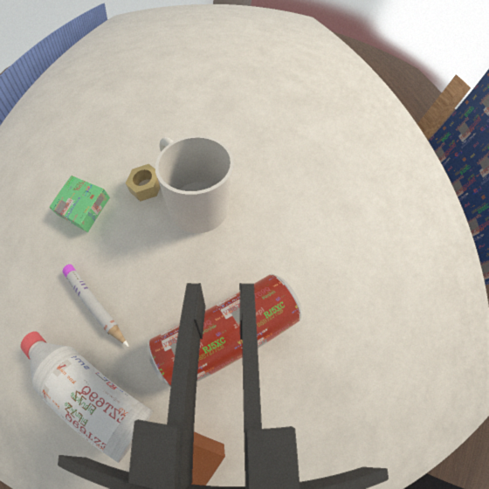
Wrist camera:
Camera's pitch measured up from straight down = 22 deg
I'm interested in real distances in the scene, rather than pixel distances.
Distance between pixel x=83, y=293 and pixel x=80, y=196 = 119 mm
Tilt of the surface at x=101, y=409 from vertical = 52 deg
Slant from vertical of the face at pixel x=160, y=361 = 79 deg
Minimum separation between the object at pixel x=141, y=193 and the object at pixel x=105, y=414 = 183 mm
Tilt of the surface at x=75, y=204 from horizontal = 0 deg
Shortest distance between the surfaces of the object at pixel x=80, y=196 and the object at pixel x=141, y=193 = 28 mm
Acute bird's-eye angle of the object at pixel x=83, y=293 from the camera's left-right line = 39 deg
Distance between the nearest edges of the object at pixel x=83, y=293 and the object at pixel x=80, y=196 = 44 mm
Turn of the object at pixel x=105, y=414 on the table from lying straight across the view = 29 deg
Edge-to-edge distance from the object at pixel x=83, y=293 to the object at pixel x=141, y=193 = 114 mm
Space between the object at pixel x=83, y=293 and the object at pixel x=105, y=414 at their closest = 37 mm
